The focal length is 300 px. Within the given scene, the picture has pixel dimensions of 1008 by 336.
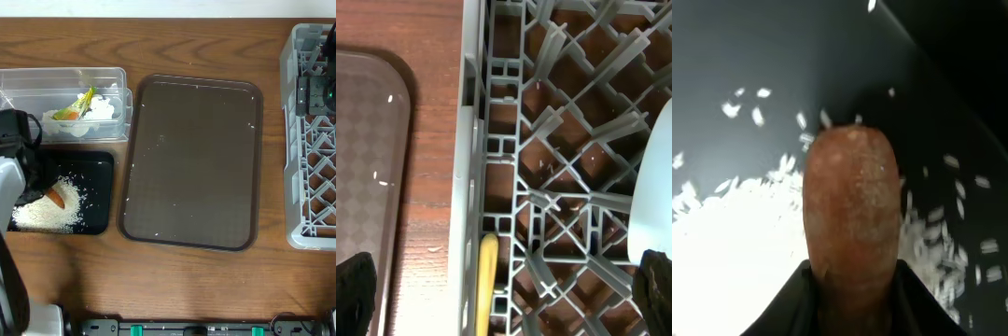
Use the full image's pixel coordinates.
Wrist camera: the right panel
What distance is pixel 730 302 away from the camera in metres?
0.13

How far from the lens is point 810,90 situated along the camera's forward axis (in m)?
0.11

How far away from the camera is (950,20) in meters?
0.10

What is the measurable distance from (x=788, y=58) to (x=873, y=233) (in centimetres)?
7.1

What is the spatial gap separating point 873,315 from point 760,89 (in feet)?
0.27

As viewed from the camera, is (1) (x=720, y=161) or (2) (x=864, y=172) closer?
(2) (x=864, y=172)

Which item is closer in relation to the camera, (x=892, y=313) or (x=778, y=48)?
(x=892, y=313)

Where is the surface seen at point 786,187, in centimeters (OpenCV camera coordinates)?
(-2.1, 0.7, 11.9)

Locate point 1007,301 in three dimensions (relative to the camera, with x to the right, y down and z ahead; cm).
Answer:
(7.6, 6.1, 13.4)

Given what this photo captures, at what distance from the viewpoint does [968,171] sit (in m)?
0.12

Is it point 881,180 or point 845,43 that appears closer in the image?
point 881,180

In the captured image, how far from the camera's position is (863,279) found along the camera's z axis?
7.5 cm

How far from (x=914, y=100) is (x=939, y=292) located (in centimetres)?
8.5

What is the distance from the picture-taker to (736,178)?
11.8cm

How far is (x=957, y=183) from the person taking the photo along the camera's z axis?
121mm

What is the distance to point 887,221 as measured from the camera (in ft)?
0.24

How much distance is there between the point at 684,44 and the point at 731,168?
46mm
